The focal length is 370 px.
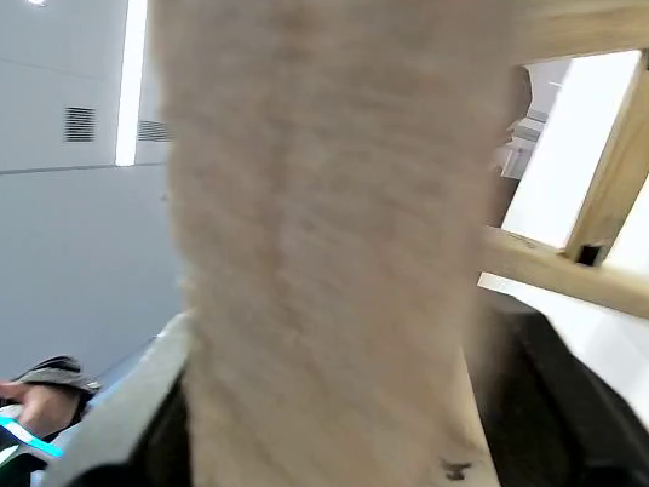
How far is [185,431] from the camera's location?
63mm

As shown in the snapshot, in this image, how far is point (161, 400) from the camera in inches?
2.38

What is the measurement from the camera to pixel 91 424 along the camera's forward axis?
0.058m

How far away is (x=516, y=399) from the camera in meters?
0.064

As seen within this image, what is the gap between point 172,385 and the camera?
2.48 inches

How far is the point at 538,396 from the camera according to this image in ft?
0.191

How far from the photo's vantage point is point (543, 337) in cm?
6.5
